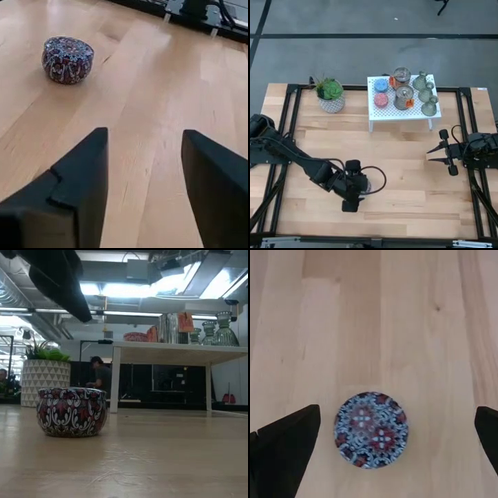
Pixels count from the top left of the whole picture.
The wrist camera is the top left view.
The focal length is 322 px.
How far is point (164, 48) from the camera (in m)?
0.562
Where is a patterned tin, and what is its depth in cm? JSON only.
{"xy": [68, 59], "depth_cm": 37.0}
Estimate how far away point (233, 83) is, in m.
0.510
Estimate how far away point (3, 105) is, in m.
0.328
